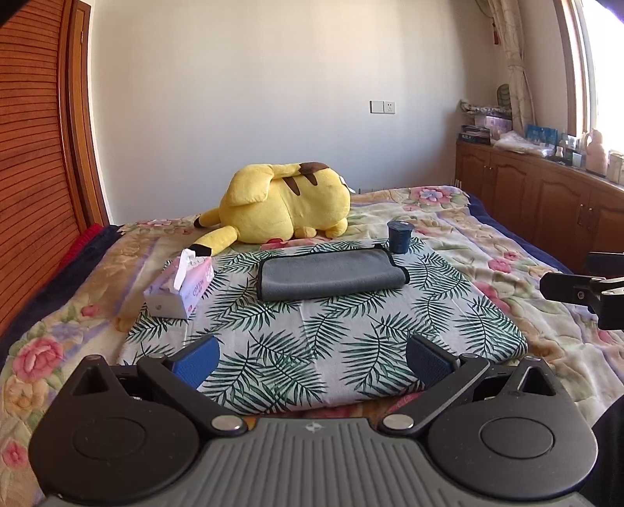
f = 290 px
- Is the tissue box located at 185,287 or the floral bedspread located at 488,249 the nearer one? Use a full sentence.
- Of the floral bedspread located at 488,249 and the tissue box located at 185,287, the one nearer the lens is the tissue box.
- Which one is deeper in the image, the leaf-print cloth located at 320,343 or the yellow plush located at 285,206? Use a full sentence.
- From the camera's viewpoint, the farther of the yellow plush located at 285,206 and the leaf-print cloth located at 320,343 is the yellow plush.
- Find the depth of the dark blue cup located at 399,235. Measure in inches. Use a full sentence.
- In camera coordinates, the dark blue cup located at 399,235 has a depth of 25.5in.
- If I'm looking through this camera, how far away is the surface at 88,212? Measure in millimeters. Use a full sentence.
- Seen from the camera, the surface at 88,212 lies at a depth of 735mm.
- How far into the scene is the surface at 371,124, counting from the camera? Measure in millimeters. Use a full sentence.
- From the viewpoint of this photo, the surface at 371,124 is 1627mm away.
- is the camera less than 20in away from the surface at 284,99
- No
